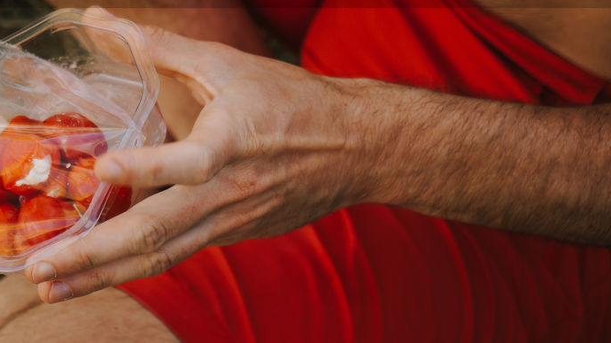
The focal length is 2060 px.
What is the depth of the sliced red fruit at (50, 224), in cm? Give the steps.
Endpoints: (14, 244), (79, 212)
Actual size ≈ 3.1 cm
Size in the image = √((79 − 14)² + (244 − 212)²) = 72 px
Depth = focal length × actual size ÷ size in the image = 2060 × 3.1 ÷ 72 = 88.7 cm
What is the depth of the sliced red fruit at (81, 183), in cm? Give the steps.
Endpoints: (94, 158), (73, 199)
Actual size ≈ 2.0 cm
Size in the image = √((94 − 73)² + (199 − 158)²) = 46 px
Depth = focal length × actual size ÷ size in the image = 2060 × 2.0 ÷ 46 = 89.6 cm
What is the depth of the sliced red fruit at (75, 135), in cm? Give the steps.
Endpoints: (47, 140), (106, 141)
Actual size ≈ 2.5 cm
Size in the image = √((106 − 47)² + (141 − 140)²) = 59 px
Depth = focal length × actual size ÷ size in the image = 2060 × 2.5 ÷ 59 = 87.3 cm
